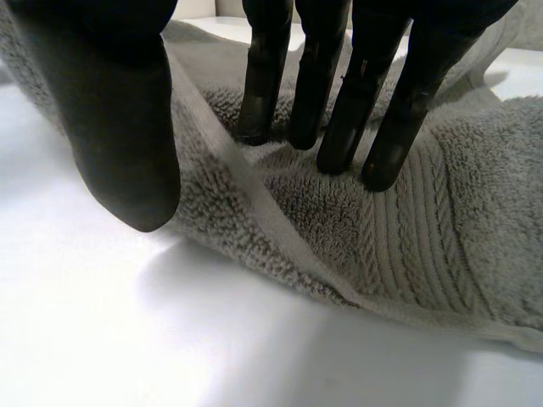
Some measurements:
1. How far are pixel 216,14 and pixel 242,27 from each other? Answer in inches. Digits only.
8.0
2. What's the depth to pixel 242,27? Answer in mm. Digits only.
756
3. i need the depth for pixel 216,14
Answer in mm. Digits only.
904
